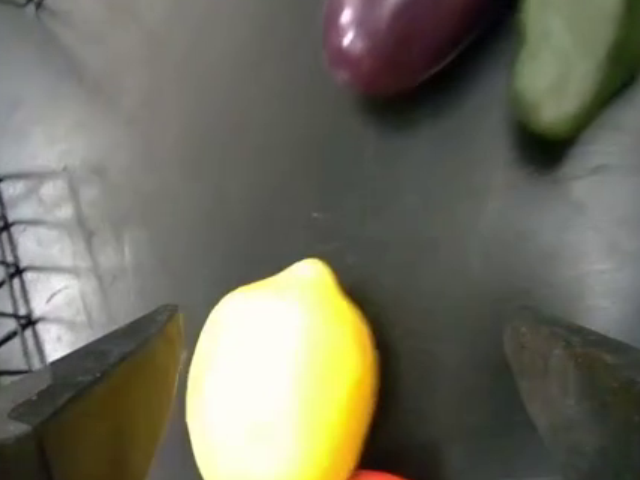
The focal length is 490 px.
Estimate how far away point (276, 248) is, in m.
0.174
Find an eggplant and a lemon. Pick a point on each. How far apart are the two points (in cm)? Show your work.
Eggplant: at (406, 23), depth ≈ 13.2 cm
Lemon: at (282, 380), depth ≈ 12.0 cm
Gap across the image ≈ 9.9 cm
Depth gap = 13.2 − 12.0 = 1.2 cm
Straight-line distance = √(gap across the image² + depth gap²) = √(9.9² + 1.2²) = 10.0 cm
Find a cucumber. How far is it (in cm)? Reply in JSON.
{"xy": [583, 38], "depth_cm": 11.5}
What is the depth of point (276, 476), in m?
0.117
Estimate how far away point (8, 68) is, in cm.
25.1
